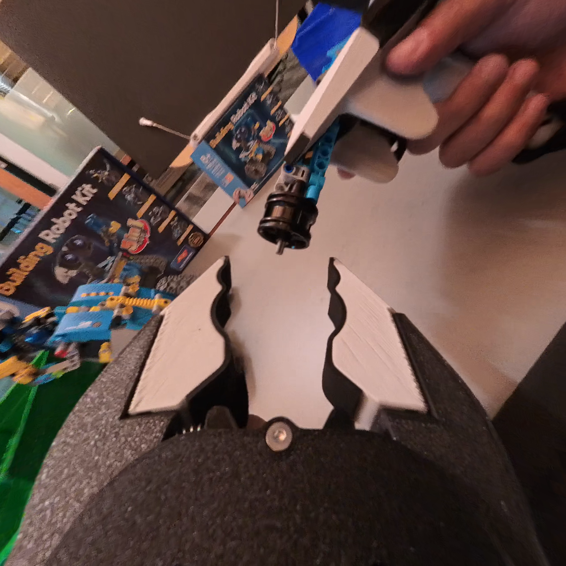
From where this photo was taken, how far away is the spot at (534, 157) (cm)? Around 15.3cm.
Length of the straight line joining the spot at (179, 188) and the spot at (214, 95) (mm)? Around 3868mm.
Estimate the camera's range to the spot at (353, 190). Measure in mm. Around 302mm.
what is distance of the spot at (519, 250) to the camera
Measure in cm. Around 16.6cm.
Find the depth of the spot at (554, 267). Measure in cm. Around 15.0cm.
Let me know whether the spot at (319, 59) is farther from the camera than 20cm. Yep.
